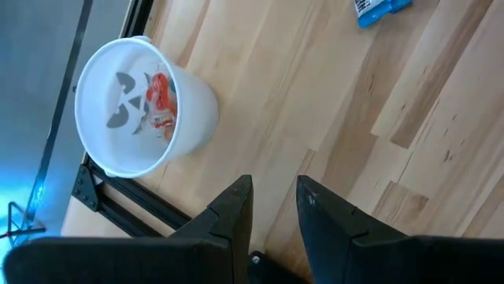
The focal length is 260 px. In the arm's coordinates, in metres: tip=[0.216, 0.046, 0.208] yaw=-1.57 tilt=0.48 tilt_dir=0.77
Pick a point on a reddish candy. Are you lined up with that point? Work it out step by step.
Reddish candy: pixel (160, 102)
Going straight down, the gripper lands at: (323, 157)
Offset right in the image ≈ -0.191 m
Offset up in the image ≈ 0.069 m
Image right, in the arm's axes = (cos(yaw), sin(yaw)) = (cos(-1.57), sin(-1.57)) = (0.001, -1.000)
Image up, in the arm's axes = (-sin(yaw), cos(yaw)) = (1.000, 0.001)
Move = offset right × image right + offset up × image up = -0.191 × (0.001, -1.000) + 0.069 × (1.000, 0.001) = (0.069, 0.191) m
Goal = tip + move = (0.216, 0.046) + (0.069, 0.191) = (0.285, 0.237) m
Distance to move = √(0.069² + 0.191²) = 0.203 m
Lined up (within 0.02 m)? 0.203 ≥ 0.02, so no
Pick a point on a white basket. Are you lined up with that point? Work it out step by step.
White basket: pixel (138, 106)
Going straight down, the gripper lands at: (323, 157)
Offset right in the image ≈ -0.252 m
Offset up in the image ≈ 0.071 m
Image right, in the arm's axes = (cos(yaw), sin(yaw)) = (cos(-1.57), sin(-1.57)) = (0.001, -1.000)
Image up, in the arm's axes = (-sin(yaw), cos(yaw)) = (1.000, 0.001)
Move = offset right × image right + offset up × image up = -0.252 × (0.001, -1.000) + 0.071 × (1.000, 0.001) = (0.071, 0.252) m
Goal = tip + move = (0.216, 0.046) + (0.071, 0.252) = (0.287, 0.298) m
Distance to move = √(0.071² + 0.252²) = 0.262 m
Lined up (within 0.02 m)? 0.262 ≥ 0.02, so no
